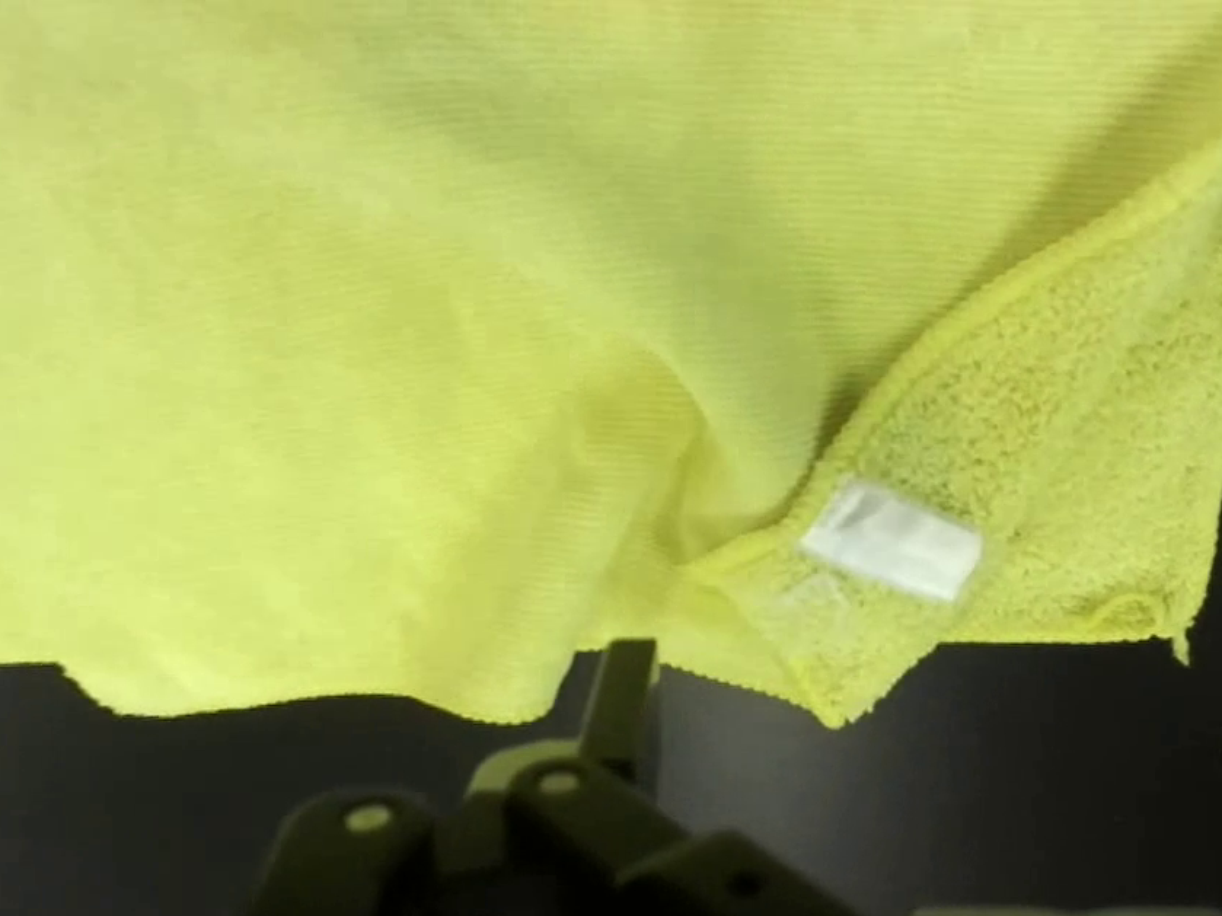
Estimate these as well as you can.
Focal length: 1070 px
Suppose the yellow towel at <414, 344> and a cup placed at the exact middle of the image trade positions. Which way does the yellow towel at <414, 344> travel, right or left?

Right.

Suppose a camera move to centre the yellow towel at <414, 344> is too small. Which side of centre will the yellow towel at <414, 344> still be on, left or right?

Left.

